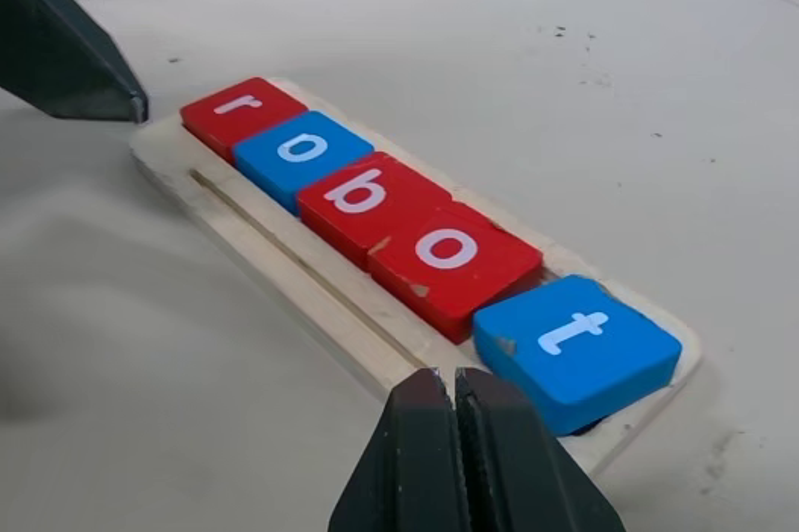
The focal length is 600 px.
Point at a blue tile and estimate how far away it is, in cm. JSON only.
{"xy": [582, 353], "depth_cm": 11.8}
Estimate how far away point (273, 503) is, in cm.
11.3
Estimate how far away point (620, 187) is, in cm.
16.8
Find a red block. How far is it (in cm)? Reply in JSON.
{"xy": [235, 114], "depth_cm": 18.8}
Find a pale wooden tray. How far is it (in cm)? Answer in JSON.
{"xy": [357, 319], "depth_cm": 14.1}
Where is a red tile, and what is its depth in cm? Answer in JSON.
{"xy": [376, 197], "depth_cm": 15.7}
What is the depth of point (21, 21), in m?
0.144
